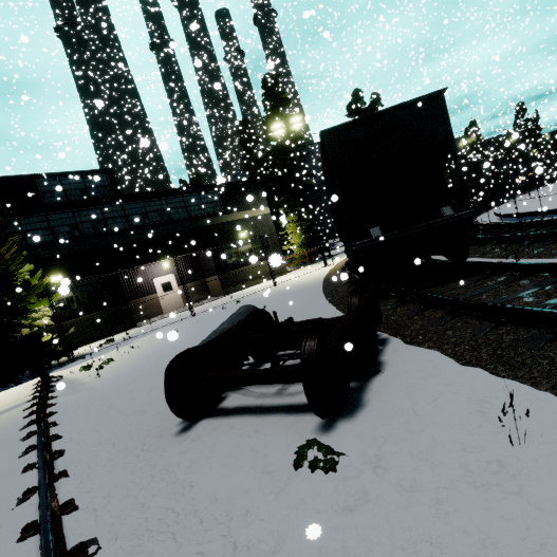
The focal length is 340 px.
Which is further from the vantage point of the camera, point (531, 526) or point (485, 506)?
point (485, 506)

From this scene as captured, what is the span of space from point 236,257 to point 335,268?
335 inches

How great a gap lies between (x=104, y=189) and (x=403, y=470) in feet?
82.1

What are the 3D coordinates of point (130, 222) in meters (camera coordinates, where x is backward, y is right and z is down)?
(-20.79, -8.95, -3.38)

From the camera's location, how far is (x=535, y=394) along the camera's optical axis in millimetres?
3059

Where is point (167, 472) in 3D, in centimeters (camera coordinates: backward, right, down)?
(-361, -118, 207)

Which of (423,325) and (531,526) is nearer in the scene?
(531,526)

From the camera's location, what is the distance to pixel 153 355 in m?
10.3

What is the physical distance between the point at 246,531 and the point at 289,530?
34cm

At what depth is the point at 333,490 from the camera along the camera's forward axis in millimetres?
2661

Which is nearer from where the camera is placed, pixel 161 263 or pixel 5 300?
pixel 5 300

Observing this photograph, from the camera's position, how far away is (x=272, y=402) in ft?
15.1

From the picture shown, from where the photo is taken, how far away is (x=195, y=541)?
2520 millimetres

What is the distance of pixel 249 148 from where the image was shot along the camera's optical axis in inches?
1534

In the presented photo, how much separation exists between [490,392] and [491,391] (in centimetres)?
2

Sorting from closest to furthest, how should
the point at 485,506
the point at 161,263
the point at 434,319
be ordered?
1. the point at 485,506
2. the point at 434,319
3. the point at 161,263

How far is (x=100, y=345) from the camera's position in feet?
52.1

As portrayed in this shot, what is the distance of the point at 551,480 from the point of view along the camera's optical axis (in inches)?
85.1

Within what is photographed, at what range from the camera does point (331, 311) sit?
29.9ft

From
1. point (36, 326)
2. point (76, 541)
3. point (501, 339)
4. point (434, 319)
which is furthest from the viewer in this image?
point (36, 326)

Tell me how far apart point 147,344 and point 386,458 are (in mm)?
11664

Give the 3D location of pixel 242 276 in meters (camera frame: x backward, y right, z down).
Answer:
(-24.79, -2.61, -0.14)

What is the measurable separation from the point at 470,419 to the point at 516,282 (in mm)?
4481
